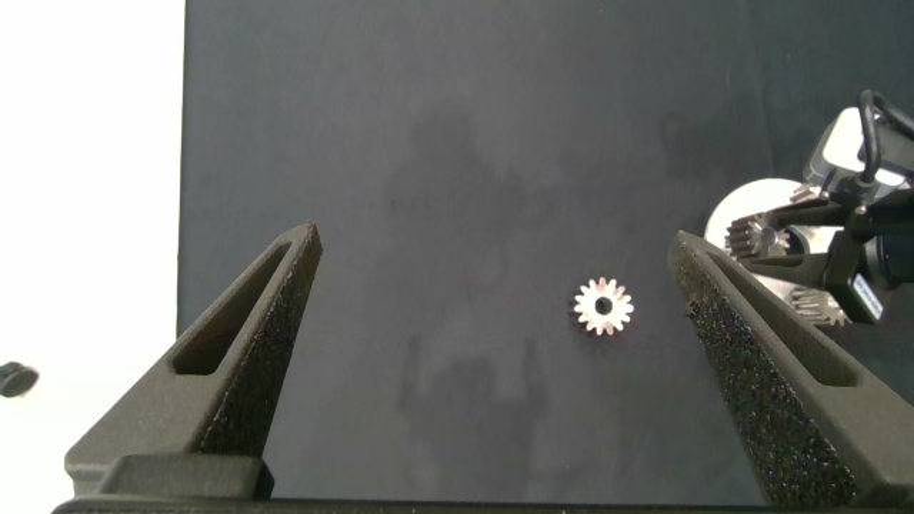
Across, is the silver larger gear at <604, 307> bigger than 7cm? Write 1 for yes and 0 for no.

0

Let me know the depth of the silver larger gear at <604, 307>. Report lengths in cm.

About 42.4cm

